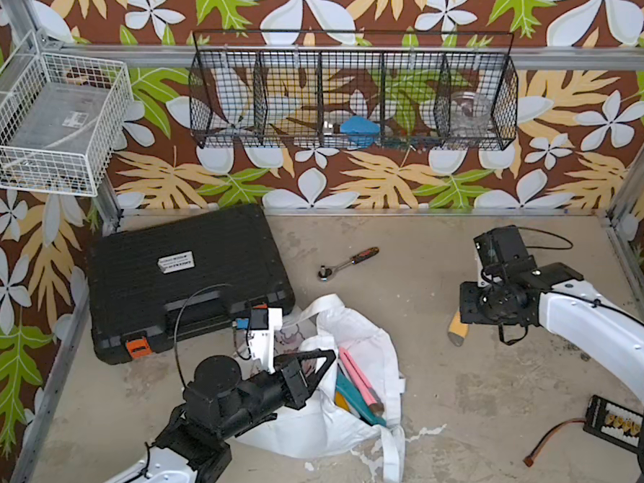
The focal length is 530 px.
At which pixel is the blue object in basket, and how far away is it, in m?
(362, 131), 0.961 m
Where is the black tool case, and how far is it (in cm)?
(156, 283), 102.2 cm
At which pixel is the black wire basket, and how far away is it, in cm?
(263, 102), 100.5 cm
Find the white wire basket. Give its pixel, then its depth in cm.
(53, 121), 86.5 cm
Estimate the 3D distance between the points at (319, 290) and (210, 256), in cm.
23.2
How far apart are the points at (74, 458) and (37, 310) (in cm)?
28.0
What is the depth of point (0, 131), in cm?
80.5
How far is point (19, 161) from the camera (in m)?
0.779
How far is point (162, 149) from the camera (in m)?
1.131
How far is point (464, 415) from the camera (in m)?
0.927
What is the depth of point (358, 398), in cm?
90.2
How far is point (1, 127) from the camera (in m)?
0.806
